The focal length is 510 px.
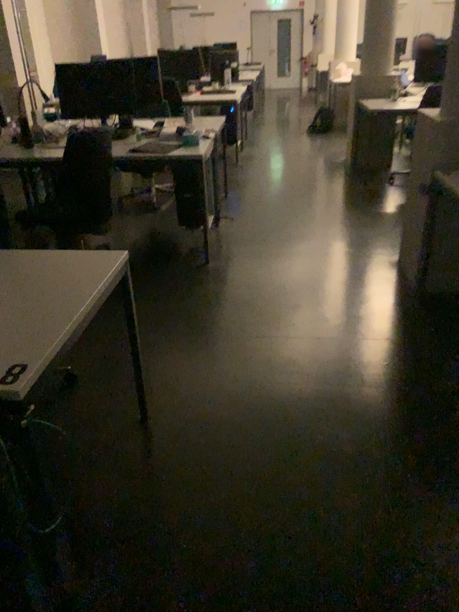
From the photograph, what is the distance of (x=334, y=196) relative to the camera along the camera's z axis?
4.73 meters

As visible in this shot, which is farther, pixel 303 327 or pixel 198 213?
pixel 198 213

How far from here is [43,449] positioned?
3.88 ft

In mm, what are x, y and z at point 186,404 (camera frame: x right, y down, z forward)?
(-178, 445, 2166)

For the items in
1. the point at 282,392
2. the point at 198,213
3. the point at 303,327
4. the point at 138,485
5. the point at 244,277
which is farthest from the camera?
the point at 198,213

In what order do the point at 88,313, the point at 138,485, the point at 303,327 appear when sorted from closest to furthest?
the point at 88,313 < the point at 138,485 < the point at 303,327

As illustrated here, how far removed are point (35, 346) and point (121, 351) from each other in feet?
4.36

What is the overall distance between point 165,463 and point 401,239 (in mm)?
2598

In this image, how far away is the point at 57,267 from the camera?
1.67 meters

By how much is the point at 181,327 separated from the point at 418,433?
1.30 metres

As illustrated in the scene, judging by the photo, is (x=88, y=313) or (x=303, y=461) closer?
(x=88, y=313)

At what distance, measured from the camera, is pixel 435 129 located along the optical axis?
2705 mm

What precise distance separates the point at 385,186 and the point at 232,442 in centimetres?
357

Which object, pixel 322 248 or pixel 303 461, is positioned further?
pixel 322 248

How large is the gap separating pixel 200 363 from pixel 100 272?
3.11 feet

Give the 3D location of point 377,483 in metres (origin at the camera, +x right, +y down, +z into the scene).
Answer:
(0.51, 0.63, 1.75)

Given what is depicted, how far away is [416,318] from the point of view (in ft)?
8.91

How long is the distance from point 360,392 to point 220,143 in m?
2.43

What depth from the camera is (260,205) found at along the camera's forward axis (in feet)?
14.9

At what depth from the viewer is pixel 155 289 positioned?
3.16m

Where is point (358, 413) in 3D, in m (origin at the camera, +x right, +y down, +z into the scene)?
(0.53, 0.46, 2.07)

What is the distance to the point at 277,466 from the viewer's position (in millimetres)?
1835

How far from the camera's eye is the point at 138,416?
2.11 meters
